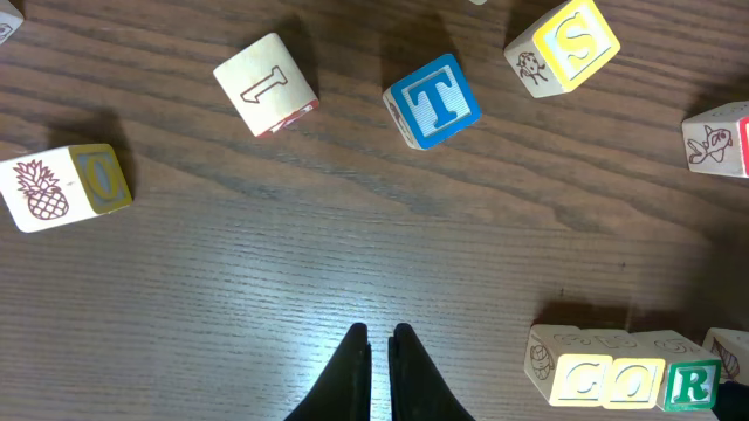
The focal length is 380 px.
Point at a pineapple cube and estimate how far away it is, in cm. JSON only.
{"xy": [64, 186], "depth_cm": 15.0}
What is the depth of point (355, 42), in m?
0.178
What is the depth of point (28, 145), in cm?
17.4
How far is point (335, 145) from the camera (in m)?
0.187
